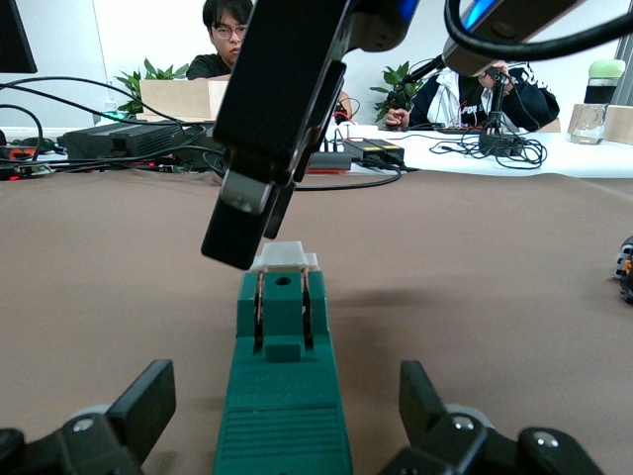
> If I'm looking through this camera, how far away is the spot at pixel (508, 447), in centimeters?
10.3
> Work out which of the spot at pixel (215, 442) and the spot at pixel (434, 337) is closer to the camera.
spot at pixel (215, 442)
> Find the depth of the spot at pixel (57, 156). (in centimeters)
75.3
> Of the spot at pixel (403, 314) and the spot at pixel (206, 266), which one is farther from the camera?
spot at pixel (206, 266)
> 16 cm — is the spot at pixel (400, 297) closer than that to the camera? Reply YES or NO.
NO
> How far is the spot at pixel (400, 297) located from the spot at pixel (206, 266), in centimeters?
15.3
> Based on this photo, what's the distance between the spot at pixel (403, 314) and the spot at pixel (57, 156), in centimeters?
79.2
